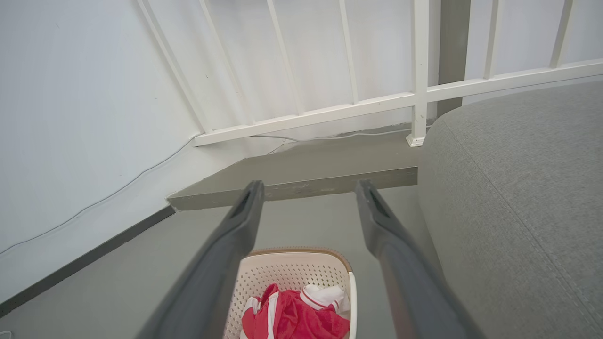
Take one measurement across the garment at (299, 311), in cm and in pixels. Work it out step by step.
True size ≈ 21.2 cm
Edges: (243, 311), (344, 311)
Size in the image = 344 - 243 = 101 px
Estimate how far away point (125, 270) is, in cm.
77.0
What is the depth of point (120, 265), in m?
0.792
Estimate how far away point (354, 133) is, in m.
1.000
